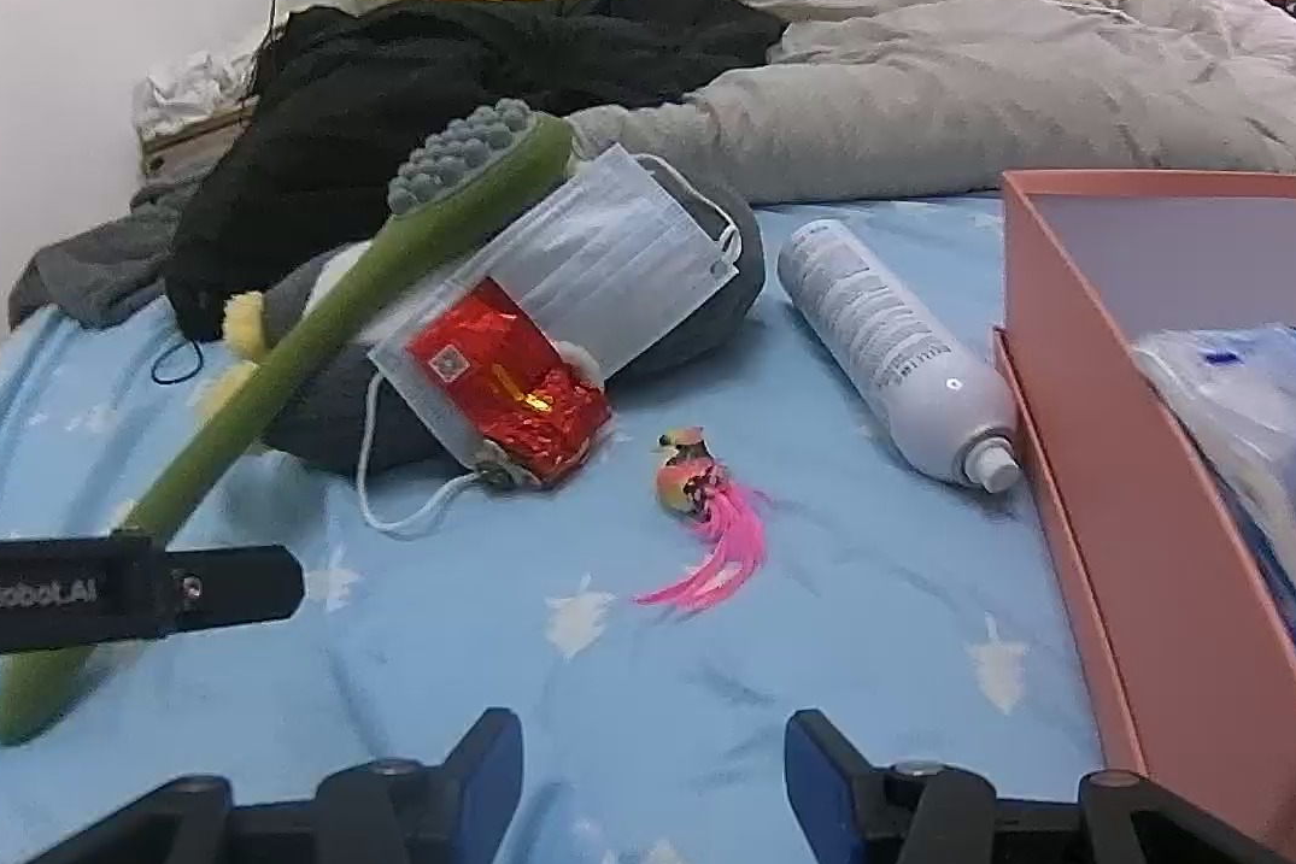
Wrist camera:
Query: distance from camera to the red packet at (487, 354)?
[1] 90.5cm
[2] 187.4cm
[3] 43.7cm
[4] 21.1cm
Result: 3
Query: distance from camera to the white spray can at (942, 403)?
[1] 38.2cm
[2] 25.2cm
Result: 1
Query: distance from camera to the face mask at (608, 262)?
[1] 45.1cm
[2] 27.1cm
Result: 1
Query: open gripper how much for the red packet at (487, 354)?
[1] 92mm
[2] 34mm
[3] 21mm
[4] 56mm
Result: 4
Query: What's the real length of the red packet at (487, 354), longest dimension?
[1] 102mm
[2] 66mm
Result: 1
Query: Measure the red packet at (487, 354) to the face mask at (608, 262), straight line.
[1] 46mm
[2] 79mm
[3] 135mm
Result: 2
